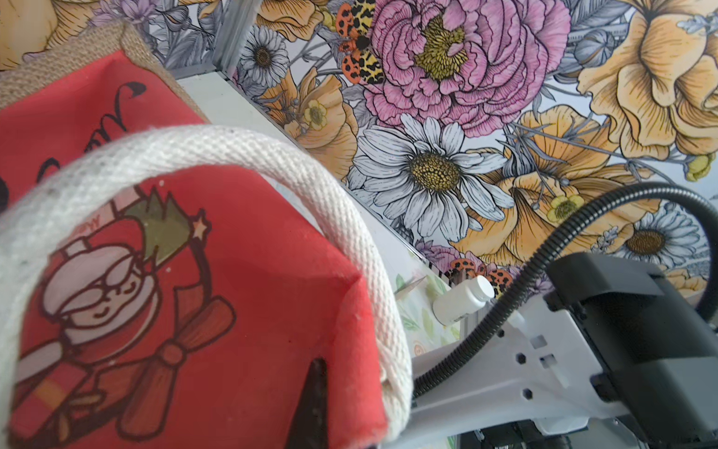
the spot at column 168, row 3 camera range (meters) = 0.464
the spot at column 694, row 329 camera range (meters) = 0.222
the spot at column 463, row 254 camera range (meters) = 0.778
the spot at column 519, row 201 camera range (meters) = 0.676
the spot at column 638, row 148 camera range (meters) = 0.574
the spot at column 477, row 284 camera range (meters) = 0.574
